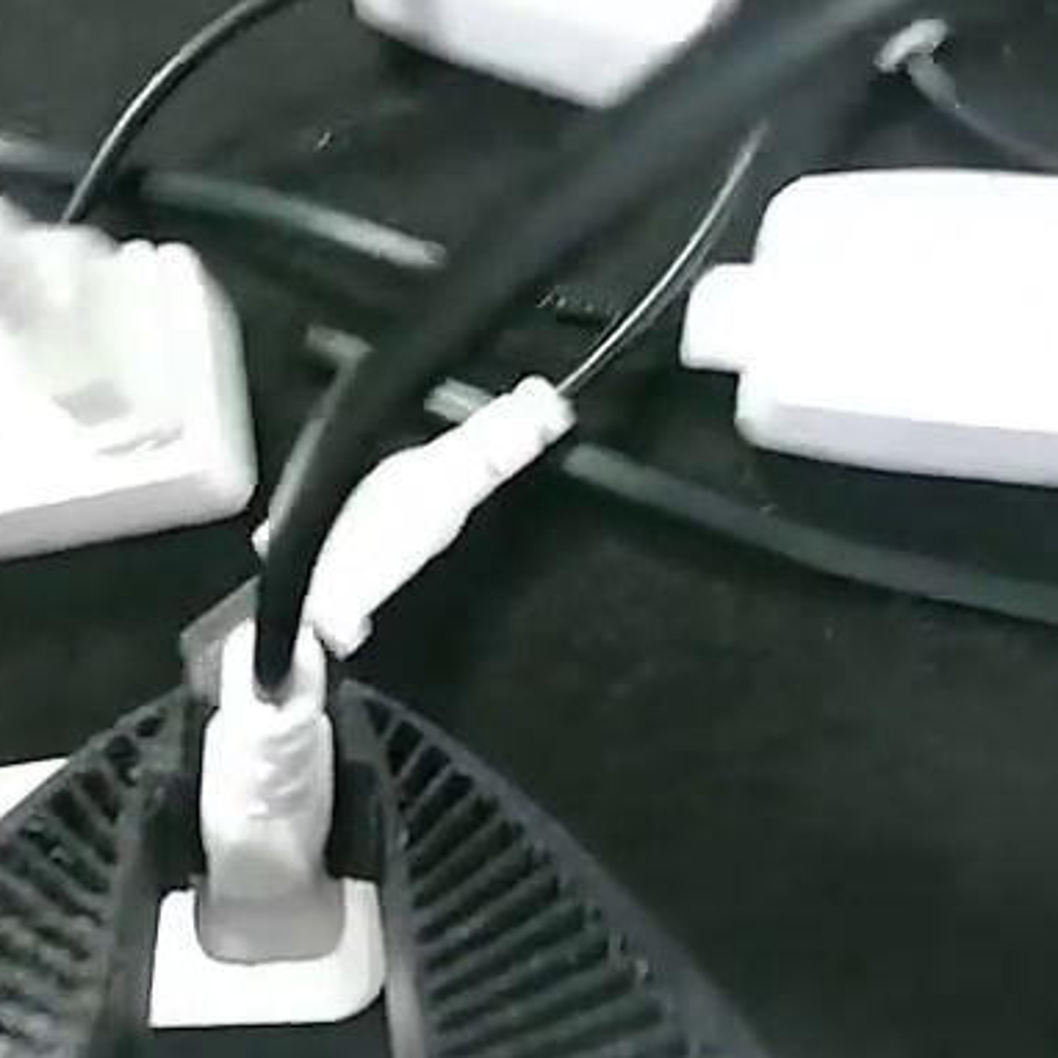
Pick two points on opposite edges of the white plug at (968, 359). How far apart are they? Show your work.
Real size ≈ 3.3 cm
Opposite edges: (962, 474), (980, 173)
Apparent size = √((980 - 962)² + (474 - 173)²) = 302 px
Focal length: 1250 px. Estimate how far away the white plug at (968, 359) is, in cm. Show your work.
Depth = focal length · real size / apparent size = 1250 · 3.3 / 302 = 13.7 cm
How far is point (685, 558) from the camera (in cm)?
15.1
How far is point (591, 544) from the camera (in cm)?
15.4
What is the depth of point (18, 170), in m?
0.180
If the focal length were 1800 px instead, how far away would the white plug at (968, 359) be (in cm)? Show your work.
Depth = focal length · real size / apparent size = 1800 · 3.3 / 302 = 19.7 cm
